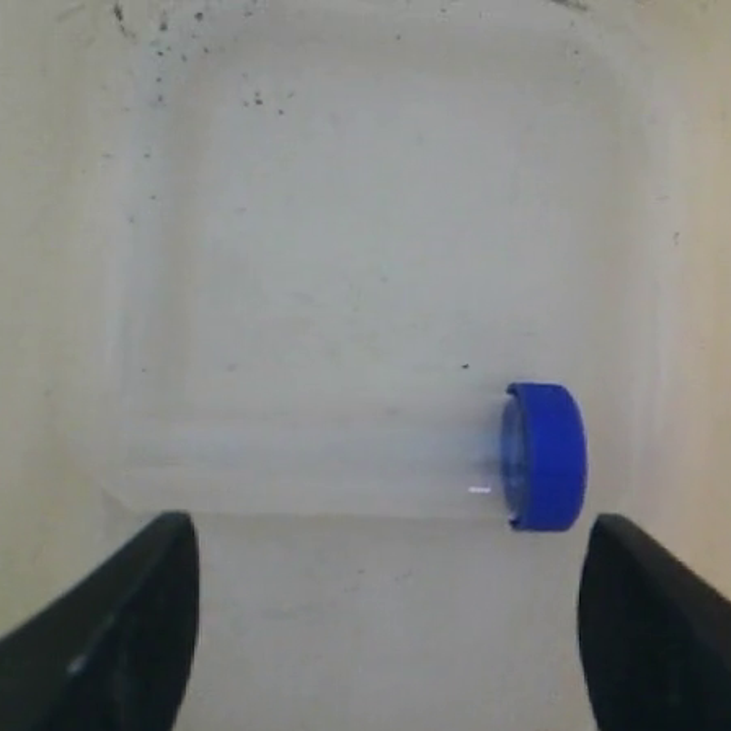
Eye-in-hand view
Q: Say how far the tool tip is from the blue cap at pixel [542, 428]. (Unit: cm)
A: Something like 7.2 centimeters.
